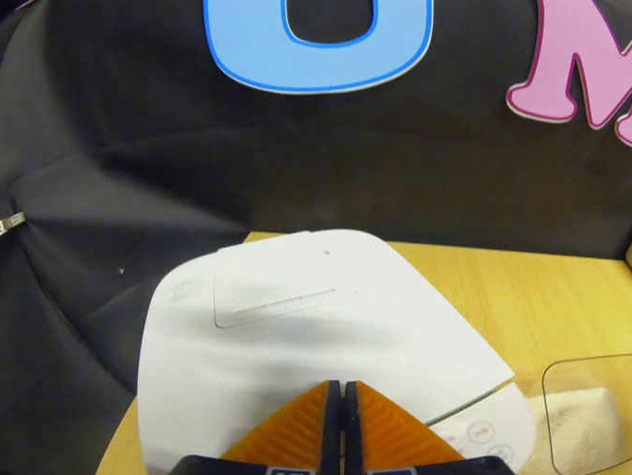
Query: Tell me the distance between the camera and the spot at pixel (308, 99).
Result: 36.1cm
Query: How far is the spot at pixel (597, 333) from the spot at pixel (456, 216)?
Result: 38.1cm
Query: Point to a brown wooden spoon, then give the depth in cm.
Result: brown wooden spoon not visible
